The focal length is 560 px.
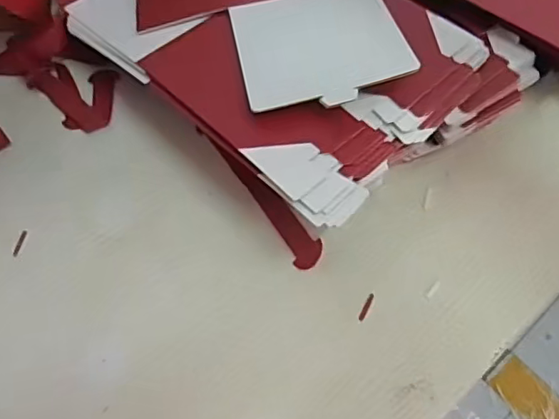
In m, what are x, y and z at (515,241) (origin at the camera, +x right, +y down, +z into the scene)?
(0.147, 0.020, 0.339)

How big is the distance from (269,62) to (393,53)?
0.243 feet

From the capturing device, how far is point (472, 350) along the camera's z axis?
306mm

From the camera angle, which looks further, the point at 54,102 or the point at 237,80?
the point at 54,102

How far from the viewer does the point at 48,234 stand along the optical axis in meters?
0.357

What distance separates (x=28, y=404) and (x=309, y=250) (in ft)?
0.543

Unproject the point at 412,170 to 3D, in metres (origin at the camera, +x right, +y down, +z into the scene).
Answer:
(0.089, -0.026, 0.363)

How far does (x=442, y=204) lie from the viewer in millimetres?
353

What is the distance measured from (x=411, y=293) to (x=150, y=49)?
22.8 centimetres

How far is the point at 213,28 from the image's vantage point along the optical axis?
364 millimetres

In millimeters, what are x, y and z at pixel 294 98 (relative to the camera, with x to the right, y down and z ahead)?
(9, -64, 315)

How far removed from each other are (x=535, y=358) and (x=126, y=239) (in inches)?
35.35

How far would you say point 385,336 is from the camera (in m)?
0.313

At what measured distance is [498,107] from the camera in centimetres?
35.2

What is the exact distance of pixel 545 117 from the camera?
1.246 feet

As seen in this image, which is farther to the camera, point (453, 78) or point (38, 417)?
point (453, 78)

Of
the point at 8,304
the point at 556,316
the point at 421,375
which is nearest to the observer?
the point at 421,375

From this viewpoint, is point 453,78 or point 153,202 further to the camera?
point 153,202

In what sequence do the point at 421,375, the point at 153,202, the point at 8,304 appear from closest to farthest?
the point at 421,375 < the point at 8,304 < the point at 153,202

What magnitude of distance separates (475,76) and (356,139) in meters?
0.094

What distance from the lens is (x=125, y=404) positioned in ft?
1.009

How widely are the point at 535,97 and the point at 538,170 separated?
0.062 m

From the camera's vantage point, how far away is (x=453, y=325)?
313 millimetres
